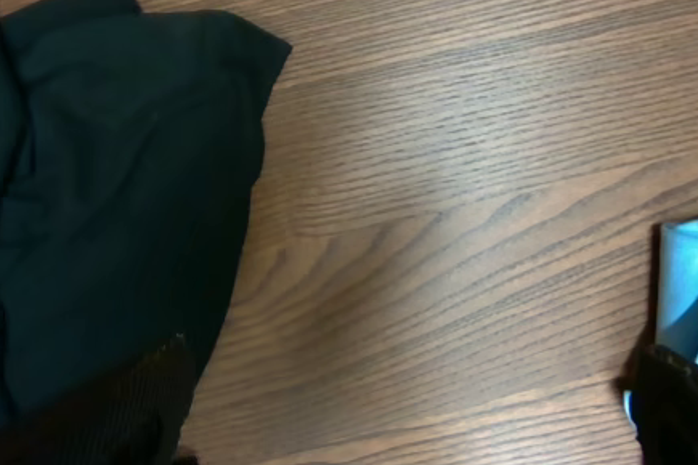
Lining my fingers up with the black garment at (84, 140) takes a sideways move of 17.7cm to the left.
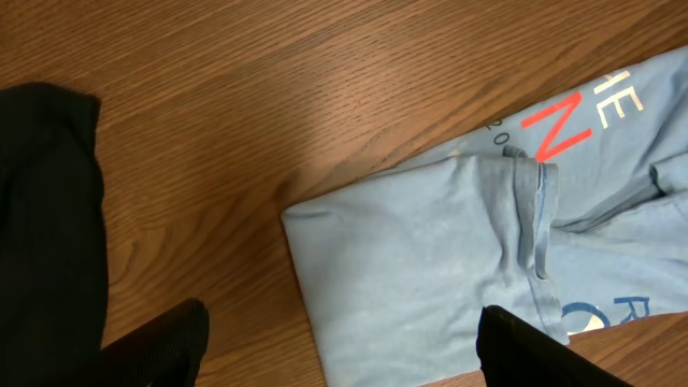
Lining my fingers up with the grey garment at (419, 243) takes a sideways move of 6.6cm to the right.
